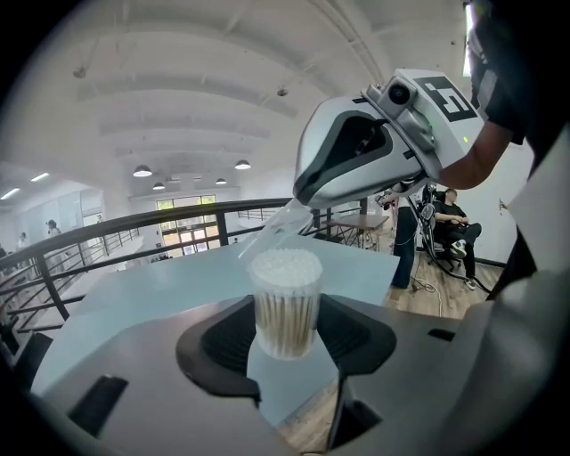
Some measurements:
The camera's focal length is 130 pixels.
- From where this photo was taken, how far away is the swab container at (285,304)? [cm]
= 6.8
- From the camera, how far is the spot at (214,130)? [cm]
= 351.1
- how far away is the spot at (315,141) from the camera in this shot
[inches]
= 3.0
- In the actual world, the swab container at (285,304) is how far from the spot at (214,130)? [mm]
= 5272
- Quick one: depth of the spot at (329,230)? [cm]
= 183.3
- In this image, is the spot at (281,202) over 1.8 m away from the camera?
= nope
